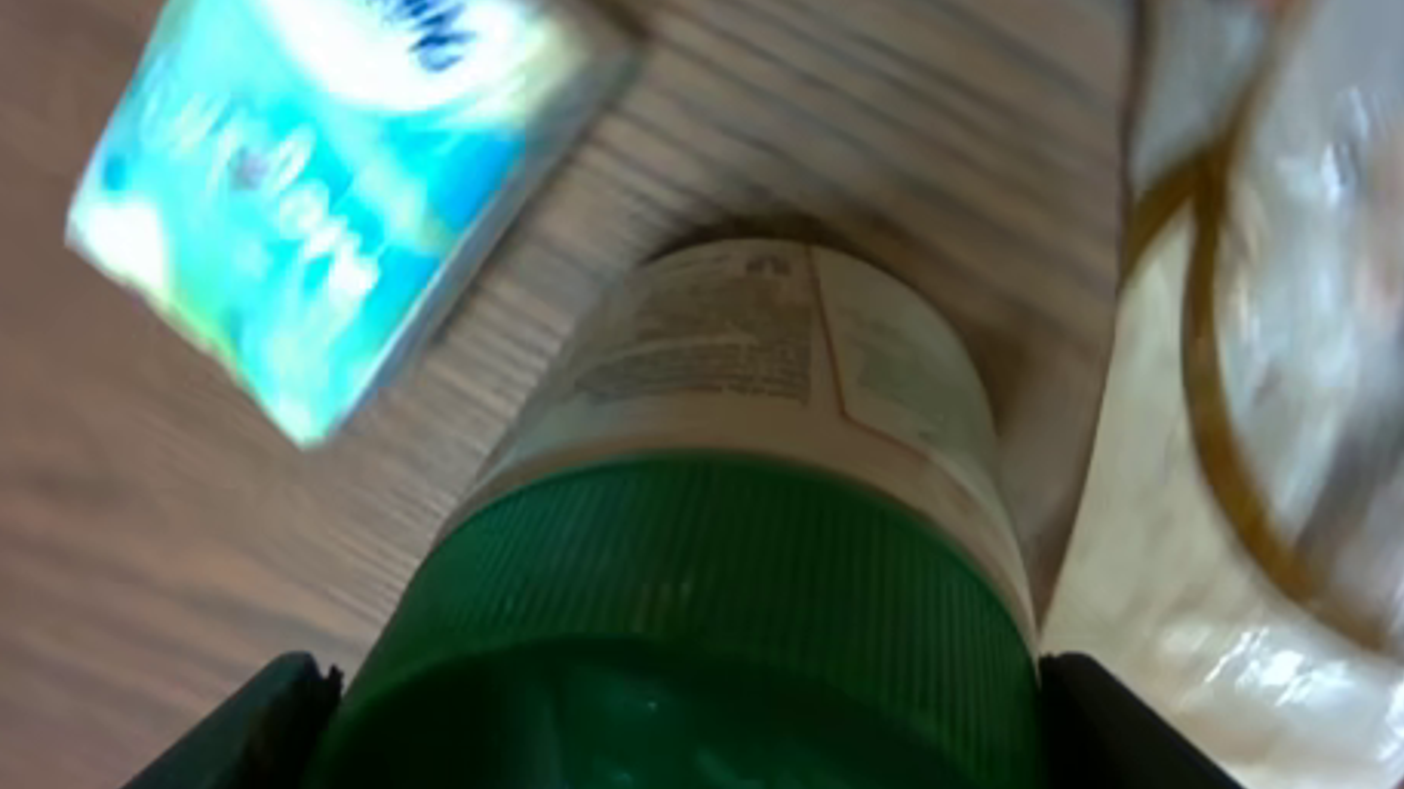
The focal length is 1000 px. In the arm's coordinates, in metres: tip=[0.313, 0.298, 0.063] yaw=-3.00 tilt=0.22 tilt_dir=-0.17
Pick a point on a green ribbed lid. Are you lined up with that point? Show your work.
Green ribbed lid: pixel (726, 563)
Going straight down, the gripper lands at: (808, 414)
Gap right in the picture ≈ 0.004 m
Gap up in the picture ≈ 0.025 m (measured parallel to the ground, though from here the point appears below the landing spot)
Picture right, in the arm's axes = (cos(yaw), sin(yaw)) = (cos(-3.00), sin(-3.00)) = (-0.990, -0.141)
Picture up, in the arm's axes = (-sin(yaw), cos(yaw)) = (0.141, -0.990)
Move = gap right × picture right + gap up × picture up = 0.004 × (-0.990, -0.141) + 0.025 × (0.141, -0.990) = (0.000, -0.025) m
Target = tip + move = (0.313, 0.298) + (0.000, -0.025) = (0.313, 0.273) m
Distance to move = √(0.000² + (-0.025)²) = 0.025 m
Lined up (within 0.02 m)? 0.025 ≥ 0.02, so no
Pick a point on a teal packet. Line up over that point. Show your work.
Teal packet: pixel (376, 75)
Going straight down, the gripper lands at: (808, 414)
Gap right in the picture ≈ -0.053 m
Gap up in the picture ≈ 0.054 m
Picture right, in the arm's axes = (cos(yaw), sin(yaw)) = (cos(-3.00), sin(-3.00)) = (-0.990, -0.141)
Picture up, in the arm's axes = (-sin(yaw), cos(yaw)) = (0.141, -0.990)
Move = gap right × picture right + gap up × picture up = -0.053 × (-0.990, -0.141) + 0.054 × (0.141, -0.990) = (0.060, -0.046) m
Target = tip + move = (0.313, 0.298) + (0.060, -0.046) = (0.373, 0.252) m
Distance to move = √(0.060² + (-0.046)²) = 0.076 m
Lined up before moving (within 0.02 m)? 0.076 ≥ 0.02, so no
